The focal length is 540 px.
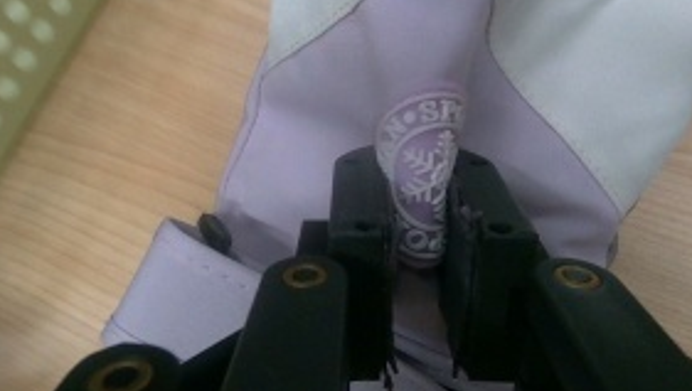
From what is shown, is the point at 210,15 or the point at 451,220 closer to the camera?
the point at 451,220

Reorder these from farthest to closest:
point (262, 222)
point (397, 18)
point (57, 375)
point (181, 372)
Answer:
point (57, 375) > point (262, 222) > point (397, 18) > point (181, 372)

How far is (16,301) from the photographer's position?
0.748ft

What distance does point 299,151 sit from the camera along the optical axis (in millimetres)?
137

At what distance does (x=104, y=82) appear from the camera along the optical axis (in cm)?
24.9

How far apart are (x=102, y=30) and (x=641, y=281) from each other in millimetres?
258

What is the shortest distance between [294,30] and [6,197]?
20.3cm

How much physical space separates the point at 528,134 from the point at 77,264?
19.5 centimetres

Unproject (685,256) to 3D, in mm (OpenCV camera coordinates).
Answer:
(119, 21, 185)

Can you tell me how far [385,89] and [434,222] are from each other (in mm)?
24

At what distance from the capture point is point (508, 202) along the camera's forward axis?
0.272ft

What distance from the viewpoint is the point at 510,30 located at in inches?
3.71

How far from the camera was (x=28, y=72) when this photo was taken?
236 mm

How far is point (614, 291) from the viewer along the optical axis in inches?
2.65

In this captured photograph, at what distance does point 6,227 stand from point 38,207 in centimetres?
1.6

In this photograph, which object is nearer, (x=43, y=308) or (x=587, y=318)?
(x=587, y=318)

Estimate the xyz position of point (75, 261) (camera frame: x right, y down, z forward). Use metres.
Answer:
(-0.114, 0.028, 0.228)

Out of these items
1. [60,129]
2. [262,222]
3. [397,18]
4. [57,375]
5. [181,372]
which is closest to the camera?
[181,372]

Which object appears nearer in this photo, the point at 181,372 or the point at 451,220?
the point at 181,372

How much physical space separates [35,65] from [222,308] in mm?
178

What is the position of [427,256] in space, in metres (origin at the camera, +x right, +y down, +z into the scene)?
(0.014, 0.010, 0.092)

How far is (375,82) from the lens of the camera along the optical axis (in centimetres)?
9.3

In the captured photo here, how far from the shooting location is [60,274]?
228mm
